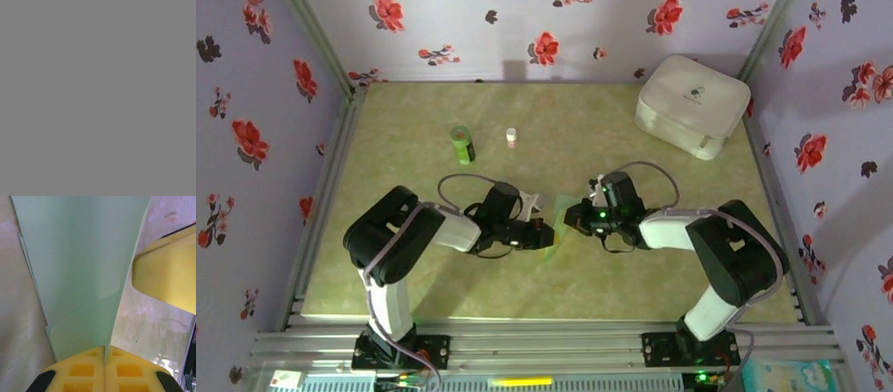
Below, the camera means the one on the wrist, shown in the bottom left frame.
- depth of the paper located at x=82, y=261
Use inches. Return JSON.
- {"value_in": 3.5}
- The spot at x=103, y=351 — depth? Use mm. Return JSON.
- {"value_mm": 81}
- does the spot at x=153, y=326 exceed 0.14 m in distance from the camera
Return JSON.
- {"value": true}
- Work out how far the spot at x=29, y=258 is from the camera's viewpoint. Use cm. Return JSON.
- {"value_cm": 6.8}
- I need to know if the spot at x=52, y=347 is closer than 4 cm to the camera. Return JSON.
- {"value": false}
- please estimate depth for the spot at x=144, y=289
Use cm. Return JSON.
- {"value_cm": 6.8}
